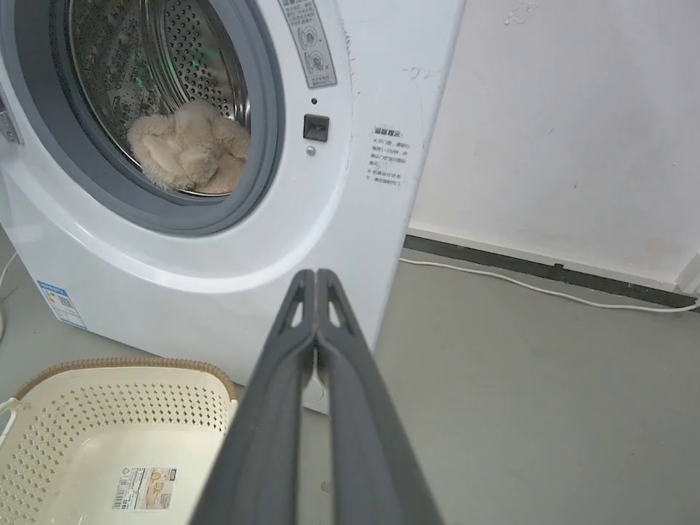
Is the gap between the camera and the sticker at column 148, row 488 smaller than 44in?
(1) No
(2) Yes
(2)
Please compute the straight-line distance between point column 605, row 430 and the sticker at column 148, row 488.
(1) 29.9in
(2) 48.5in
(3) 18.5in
(1)
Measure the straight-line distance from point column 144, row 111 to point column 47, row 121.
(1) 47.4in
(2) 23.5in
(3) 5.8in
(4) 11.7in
(3)
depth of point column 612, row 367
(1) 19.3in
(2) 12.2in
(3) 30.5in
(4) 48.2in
(3)
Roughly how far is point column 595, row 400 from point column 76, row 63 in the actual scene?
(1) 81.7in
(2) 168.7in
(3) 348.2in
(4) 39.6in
(4)
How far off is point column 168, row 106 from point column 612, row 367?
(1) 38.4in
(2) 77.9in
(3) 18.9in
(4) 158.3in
(1)
